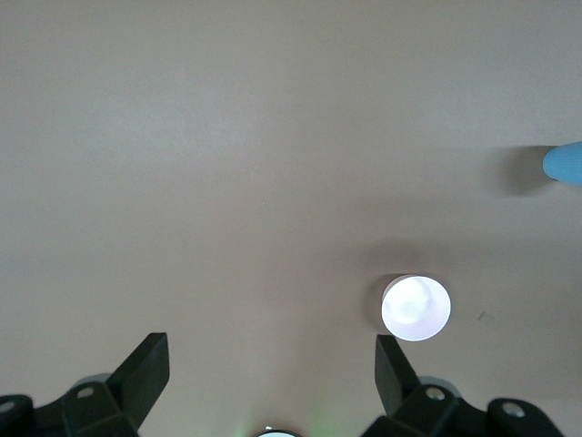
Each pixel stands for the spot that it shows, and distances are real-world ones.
| line length the spot at (315, 74) to the spot at (110, 72) | 34.2 centimetres |
| the spot at (281, 243) distance to camera | 63.3 centimetres |
| 3D dist the spot at (379, 97) to the spot at (166, 397) | 68.9 centimetres |
| viewer distance to the spot at (28, 107) | 59.8 centimetres |
